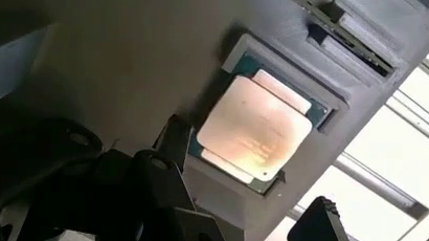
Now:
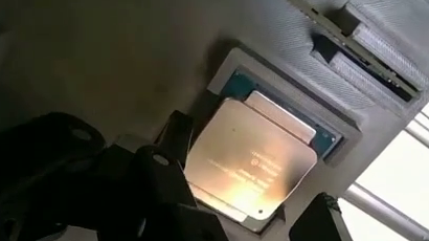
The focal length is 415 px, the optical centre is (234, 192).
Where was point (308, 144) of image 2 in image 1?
[304, 114]
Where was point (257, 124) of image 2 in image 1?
[263, 97]
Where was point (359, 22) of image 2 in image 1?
[344, 12]
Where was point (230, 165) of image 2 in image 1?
[240, 132]
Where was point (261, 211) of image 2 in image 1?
[265, 173]
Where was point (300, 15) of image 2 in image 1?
[297, 7]
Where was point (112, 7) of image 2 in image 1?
[144, 1]
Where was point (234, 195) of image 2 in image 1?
[243, 159]
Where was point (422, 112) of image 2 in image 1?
[399, 90]
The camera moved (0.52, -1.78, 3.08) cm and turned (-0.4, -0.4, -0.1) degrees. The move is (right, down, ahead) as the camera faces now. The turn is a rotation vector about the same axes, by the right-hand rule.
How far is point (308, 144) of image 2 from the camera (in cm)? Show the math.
In image 1: (304, 114)
Lens distortion: small
Without the rotation = (304, 114) rotated by (0.4, 0.4, 0.1) degrees = (307, 111)
Parallax in y = 111 - 144 = -33 px
Pixels from centre = 111 - 192 = -81 px
Depth = (focal length * move down - pixels from centre * move ahead) / parallax = (415 * (-1.78) - (-81) * 3.08) / (-33) = (-738.7 - (-249.48)) / (-33) = -489.22 / (-33) = 14.8 cm
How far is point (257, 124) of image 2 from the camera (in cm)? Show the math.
In image 1: (263, 97)
Lens distortion: small
Without the rotation = (263, 97) rotated by (0.4, 0.4, 0.1) degrees = (266, 94)
Parallax in y = 94 - 124 = -30 px
Pixels from centre = 94 - 192 = -98 px
Depth = (focal length * move down - pixels from centre * move ahead) / parallax = (415 * (-1.78) - (-98) * 3.08) / (-30) = (-738.7 - (-301.84)) / (-30) = -436.86 / (-30) = 14.6 cm
